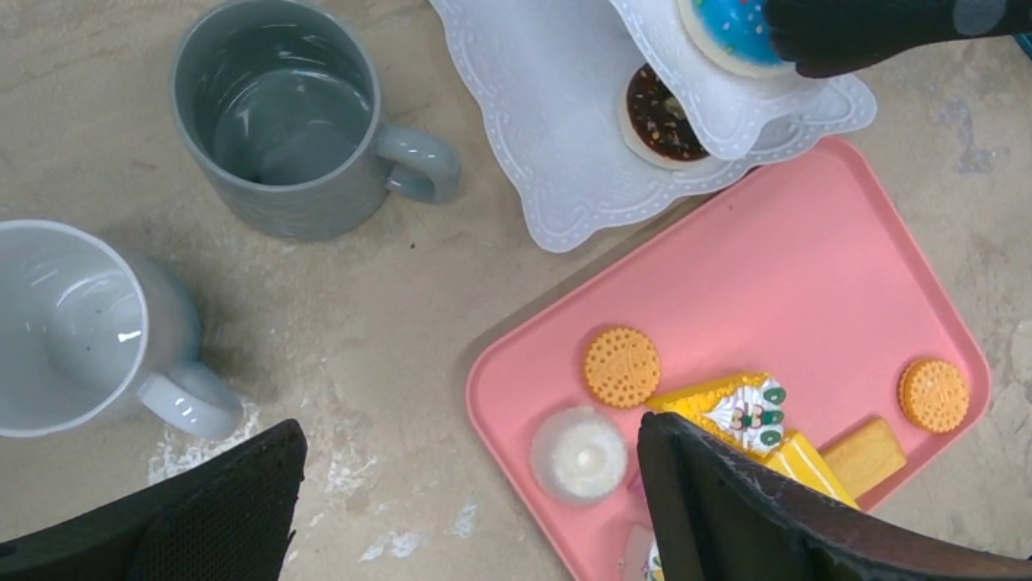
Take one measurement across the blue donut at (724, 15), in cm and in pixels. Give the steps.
Physical size: about 2.8 cm
Edges: (688, 32), (762, 10)
Apparent size = sqrt((762 - 688)^2 + (32 - 10)^2) = 77 px
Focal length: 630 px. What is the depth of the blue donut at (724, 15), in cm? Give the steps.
Distance from the camera = focal length * physical size / apparent size = 630 * 2.8 / 77 = 22.9 cm
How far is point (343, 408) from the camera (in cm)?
35.0
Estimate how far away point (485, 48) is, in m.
0.369
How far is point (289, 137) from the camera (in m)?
0.350
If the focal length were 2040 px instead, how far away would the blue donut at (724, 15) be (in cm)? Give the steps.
Distance from the camera = focal length * physical size / apparent size = 2040 * 2.8 / 77 = 74.2 cm
